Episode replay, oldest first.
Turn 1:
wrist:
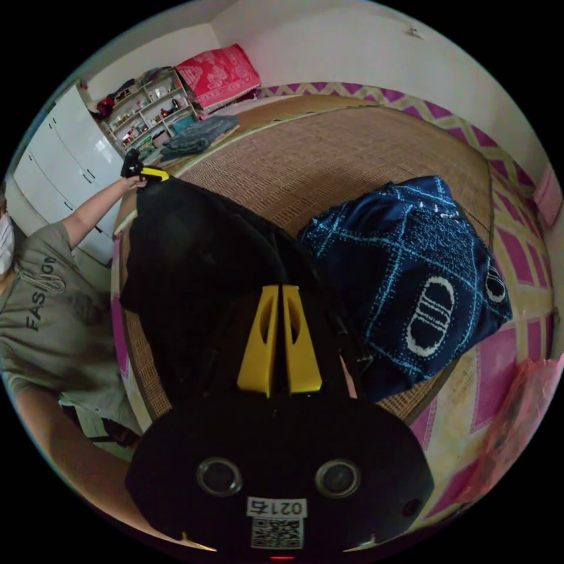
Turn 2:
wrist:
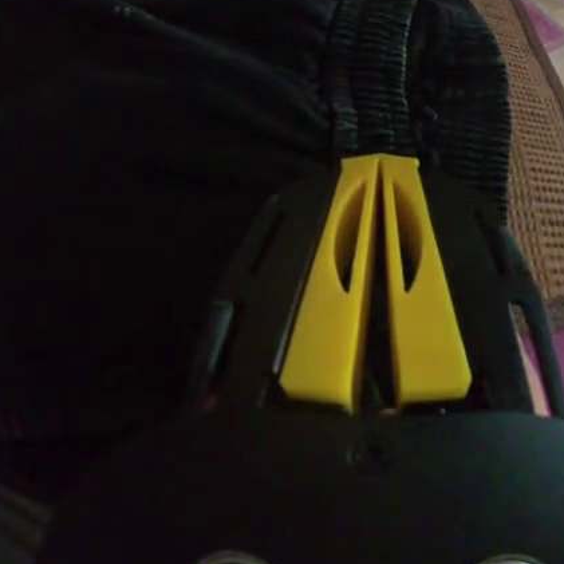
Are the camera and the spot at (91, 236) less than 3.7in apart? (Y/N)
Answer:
N.
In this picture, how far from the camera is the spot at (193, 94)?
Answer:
Around 8.3in.
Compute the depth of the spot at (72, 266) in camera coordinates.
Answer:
Around 7.4in.
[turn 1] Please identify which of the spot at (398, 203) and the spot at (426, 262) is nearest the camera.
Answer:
The spot at (426, 262).
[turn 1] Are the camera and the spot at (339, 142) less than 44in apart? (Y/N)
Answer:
Y.
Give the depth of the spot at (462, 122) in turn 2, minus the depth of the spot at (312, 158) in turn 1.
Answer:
-8.0in.
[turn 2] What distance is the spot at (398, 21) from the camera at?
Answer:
Around 9.4in.
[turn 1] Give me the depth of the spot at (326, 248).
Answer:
Around 9.3in.
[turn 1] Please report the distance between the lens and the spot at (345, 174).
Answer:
Around 14.7in.
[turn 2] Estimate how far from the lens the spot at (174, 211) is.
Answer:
Around 7.9in.
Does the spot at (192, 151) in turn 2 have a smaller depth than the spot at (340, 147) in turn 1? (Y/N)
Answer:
Y.
